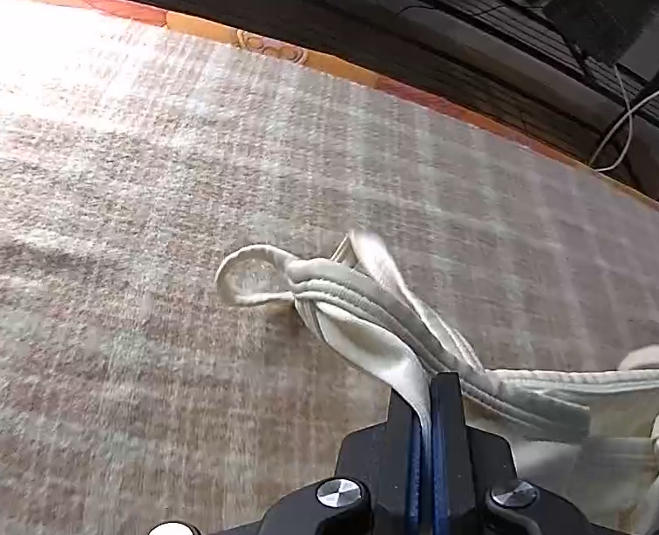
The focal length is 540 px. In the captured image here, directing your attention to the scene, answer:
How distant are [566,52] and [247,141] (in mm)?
943

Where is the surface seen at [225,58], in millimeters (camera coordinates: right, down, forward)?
(-70, -132, 322)

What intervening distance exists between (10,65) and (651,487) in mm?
364

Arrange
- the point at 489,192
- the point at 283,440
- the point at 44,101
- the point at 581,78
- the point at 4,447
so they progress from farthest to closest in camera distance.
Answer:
the point at 581,78 > the point at 489,192 > the point at 44,101 > the point at 283,440 > the point at 4,447

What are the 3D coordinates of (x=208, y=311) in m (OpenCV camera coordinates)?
(-0.050, 0.018, 0.218)

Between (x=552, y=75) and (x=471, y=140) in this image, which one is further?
(x=552, y=75)

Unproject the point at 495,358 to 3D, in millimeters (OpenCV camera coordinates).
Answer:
(83, 46, 259)

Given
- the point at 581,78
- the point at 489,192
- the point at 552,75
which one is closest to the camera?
the point at 489,192

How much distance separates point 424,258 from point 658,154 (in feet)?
5.261

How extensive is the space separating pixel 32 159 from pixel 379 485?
0.224m

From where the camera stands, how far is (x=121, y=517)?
0.517 feet

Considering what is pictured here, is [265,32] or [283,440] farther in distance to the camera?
[265,32]

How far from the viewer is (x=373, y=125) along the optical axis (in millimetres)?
339

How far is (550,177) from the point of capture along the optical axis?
0.396 metres

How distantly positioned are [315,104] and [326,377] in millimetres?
183

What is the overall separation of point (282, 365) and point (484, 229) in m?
0.165

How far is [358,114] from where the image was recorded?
13.37 inches

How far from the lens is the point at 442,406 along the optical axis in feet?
0.361

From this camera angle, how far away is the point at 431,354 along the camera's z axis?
151 mm

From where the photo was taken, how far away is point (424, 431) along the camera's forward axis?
0.110 meters

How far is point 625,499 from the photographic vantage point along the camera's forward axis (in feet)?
0.474

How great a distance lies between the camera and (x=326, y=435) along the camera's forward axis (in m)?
0.204

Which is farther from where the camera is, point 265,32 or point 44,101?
point 265,32
